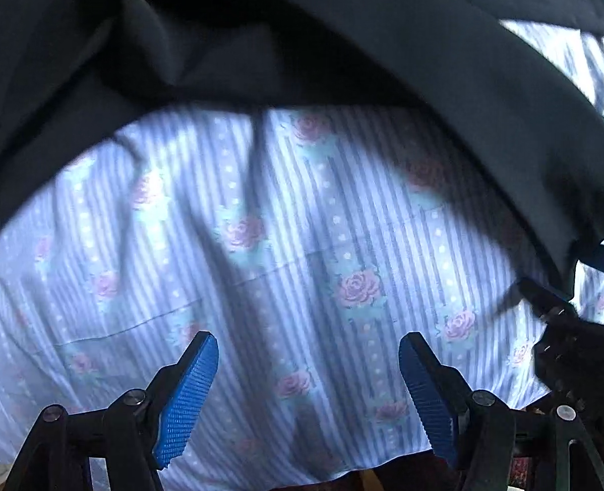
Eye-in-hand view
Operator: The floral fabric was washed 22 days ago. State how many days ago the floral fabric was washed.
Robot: The floral fabric was washed 22 days ago.
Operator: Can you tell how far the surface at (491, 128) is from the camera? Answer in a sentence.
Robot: The surface at (491, 128) lies at roughly 5.7 inches from the camera.
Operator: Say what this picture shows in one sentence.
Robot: The picture shows a gripper over a striped, rose-patterned fabric with black cloth lying on part of it.
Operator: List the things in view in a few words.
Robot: Striped floral fabric, black cloth, black gripper fingers with blue pads, black mechanical part.
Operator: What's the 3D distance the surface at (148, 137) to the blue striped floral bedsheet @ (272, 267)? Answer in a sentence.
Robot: A string stretched from the surface at (148, 137) to the blue striped floral bedsheet @ (272, 267) would measure 4.4 inches.
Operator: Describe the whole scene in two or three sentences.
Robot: A blue and white striped fabric with pink roses fills most of the view, with soft folds and shadows across it. Black cloth lies across the top and down the right side. Black gripper fingers with blue ribbed pads reach in from the bottom, and another black mechanical part is at the right edge.
